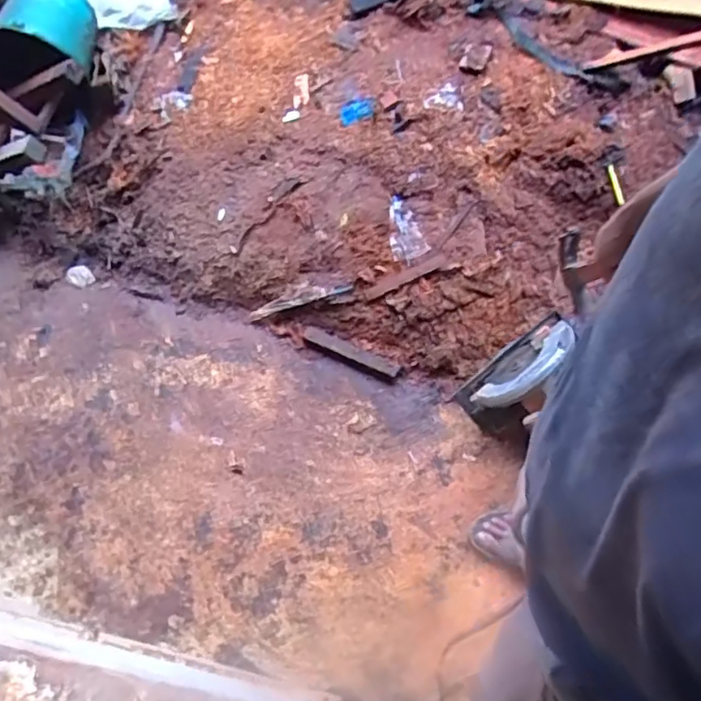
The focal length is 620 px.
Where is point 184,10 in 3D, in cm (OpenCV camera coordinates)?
(-53.6, -109.7, 201.8)

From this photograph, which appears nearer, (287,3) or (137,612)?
(137,612)

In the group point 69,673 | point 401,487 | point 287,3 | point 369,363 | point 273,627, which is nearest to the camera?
point 69,673

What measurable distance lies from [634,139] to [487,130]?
0.36m

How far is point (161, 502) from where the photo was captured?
146.4 cm

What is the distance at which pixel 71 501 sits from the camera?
148.2 centimetres

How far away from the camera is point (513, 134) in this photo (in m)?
1.57

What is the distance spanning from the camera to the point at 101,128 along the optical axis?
6.106 ft

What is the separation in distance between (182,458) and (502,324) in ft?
2.75

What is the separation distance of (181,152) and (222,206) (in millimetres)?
225

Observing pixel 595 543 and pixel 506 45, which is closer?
pixel 595 543

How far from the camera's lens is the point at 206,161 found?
67.41 inches

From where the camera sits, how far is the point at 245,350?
1.64 meters

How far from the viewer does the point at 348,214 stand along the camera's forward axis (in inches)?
63.46

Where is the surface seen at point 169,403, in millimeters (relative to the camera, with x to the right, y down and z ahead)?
(-455, 134, 1573)

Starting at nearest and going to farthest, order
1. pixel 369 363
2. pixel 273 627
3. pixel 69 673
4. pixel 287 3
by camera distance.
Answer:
pixel 69 673 < pixel 273 627 < pixel 369 363 < pixel 287 3

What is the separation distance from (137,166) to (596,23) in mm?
1317

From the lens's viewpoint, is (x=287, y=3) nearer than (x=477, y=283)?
No

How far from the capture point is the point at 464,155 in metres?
1.59

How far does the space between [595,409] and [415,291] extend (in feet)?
3.87

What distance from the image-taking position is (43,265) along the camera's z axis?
181.7 cm

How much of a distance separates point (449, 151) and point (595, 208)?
390 mm

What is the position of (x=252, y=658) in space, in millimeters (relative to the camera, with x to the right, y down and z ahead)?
(-198, 623, 1263)
